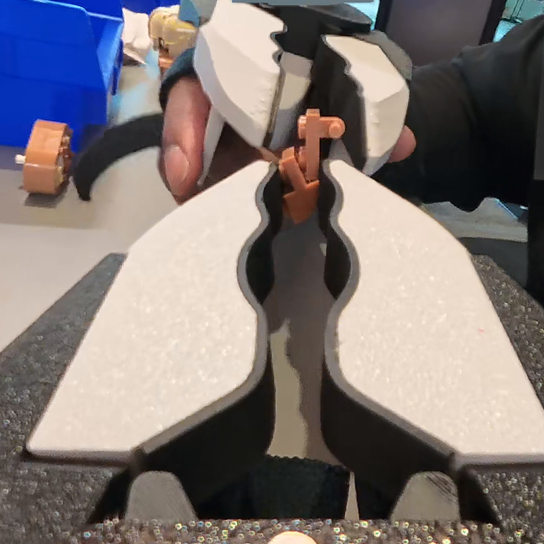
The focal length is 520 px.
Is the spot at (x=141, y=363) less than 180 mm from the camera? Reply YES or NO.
YES.
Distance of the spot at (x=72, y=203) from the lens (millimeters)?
Around 316 mm.
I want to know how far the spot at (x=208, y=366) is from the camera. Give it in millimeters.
Around 76 mm.
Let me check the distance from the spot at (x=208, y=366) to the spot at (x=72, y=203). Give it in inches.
Around 10.6 in.
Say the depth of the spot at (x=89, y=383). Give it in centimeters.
Around 7.4 cm.
